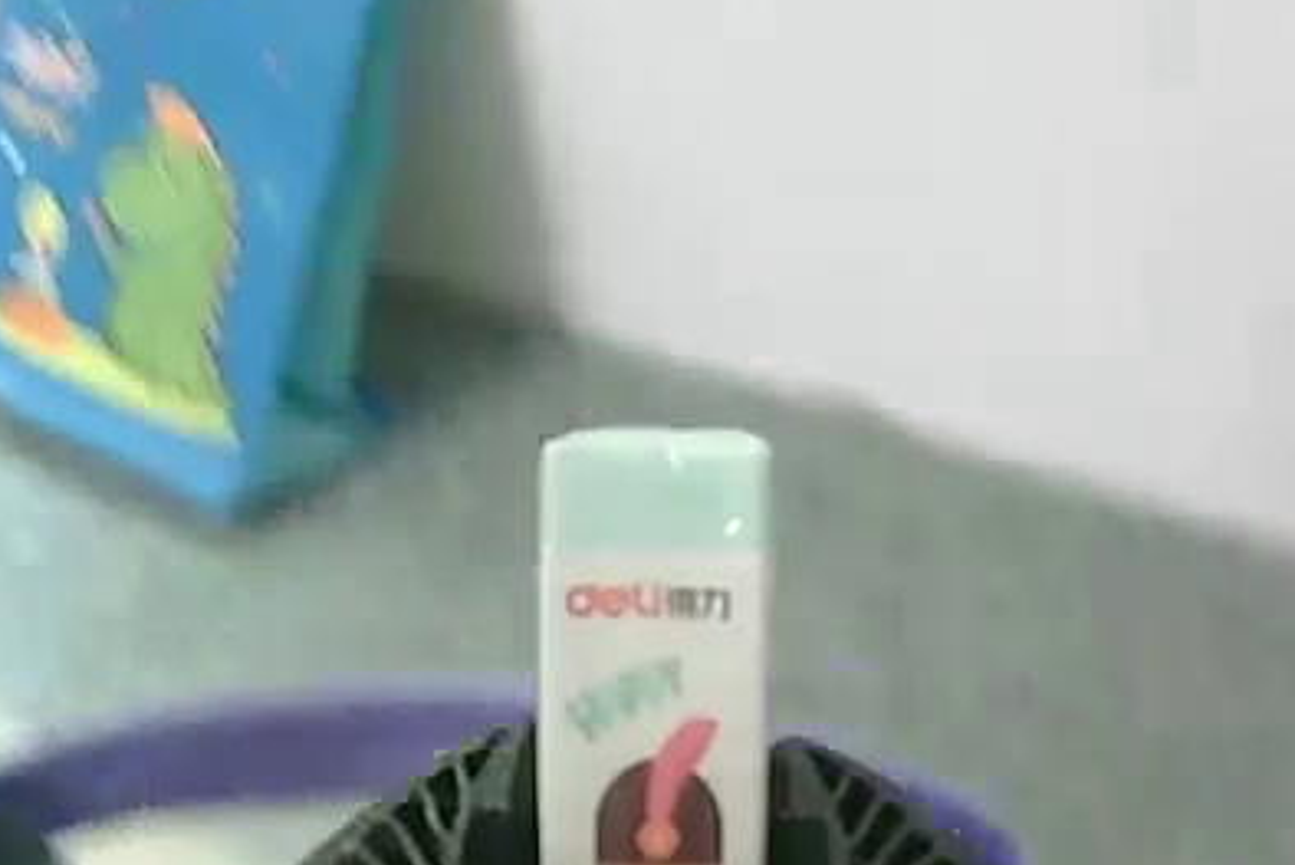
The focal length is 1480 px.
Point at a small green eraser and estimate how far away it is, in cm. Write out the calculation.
Location: (652, 514)
Endpoints: (540, 828), (764, 828)
Span in the image = 764 − 540 = 224 px
True span ≈ 1.7 cm
Distance = focal length × true span / span in the image = 1480 × 1.7 / 224 = 11.2 cm
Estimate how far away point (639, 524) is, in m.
0.109
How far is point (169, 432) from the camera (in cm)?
53.0
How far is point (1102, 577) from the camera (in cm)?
46.7
